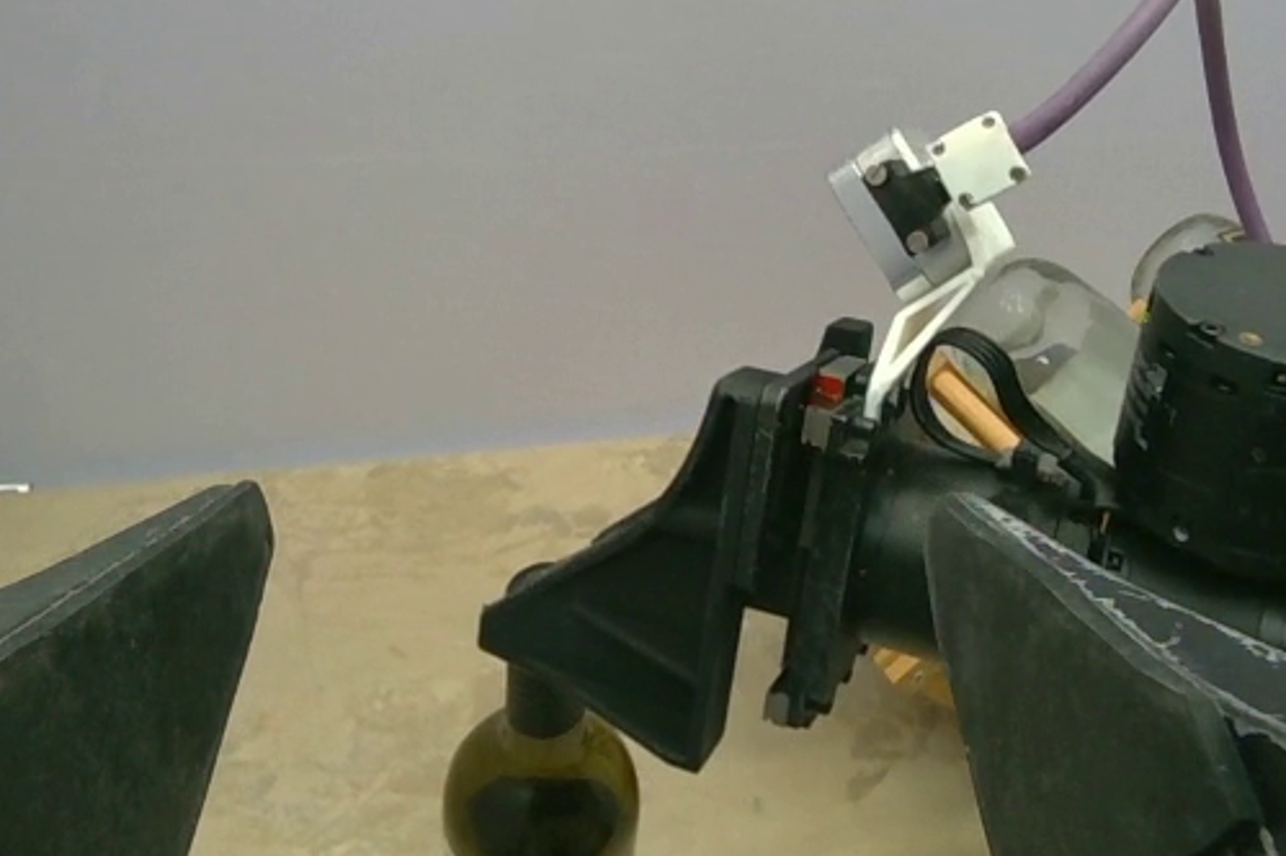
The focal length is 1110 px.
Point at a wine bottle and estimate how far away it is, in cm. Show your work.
Location: (542, 772)
Edges: (444, 803), (637, 803)
Span in pixels = 637 - 444 = 193 px
Actual span ≈ 7.0 cm
Distance = focal length × actual span / span in pixels = 1110 × 7.0 / 193 = 40.3 cm
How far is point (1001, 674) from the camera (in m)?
0.117
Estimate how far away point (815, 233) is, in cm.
84.0
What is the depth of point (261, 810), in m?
0.600
